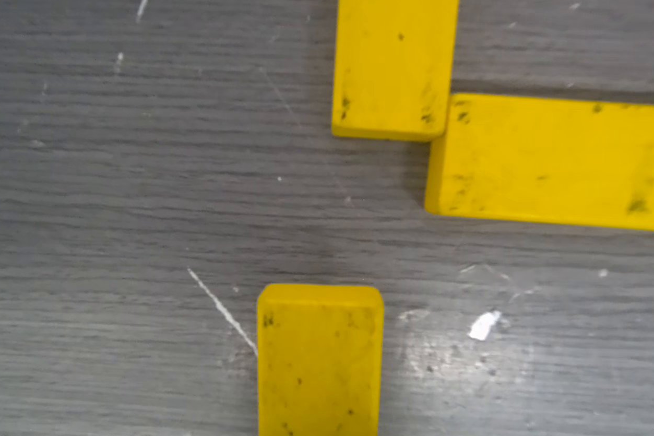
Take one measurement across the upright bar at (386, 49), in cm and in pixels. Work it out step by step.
Physical span ≈ 2.8 cm
Edge pixels: (336, 46), (453, 53)
Span in the image = √((453 − 336)² + (53 − 46)²) = 117 px
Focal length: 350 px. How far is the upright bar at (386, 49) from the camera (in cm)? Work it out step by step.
Depth = focal length × physical span / span in the image = 350 × 2.8 / 117 = 8.4 cm
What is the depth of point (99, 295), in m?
0.114
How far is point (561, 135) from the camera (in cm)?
8.8
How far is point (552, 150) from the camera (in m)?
0.088
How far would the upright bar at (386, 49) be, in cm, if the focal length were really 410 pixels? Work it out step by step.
Depth = focal length × physical span / span in the image = 410 × 2.8 / 117 = 9.8 cm
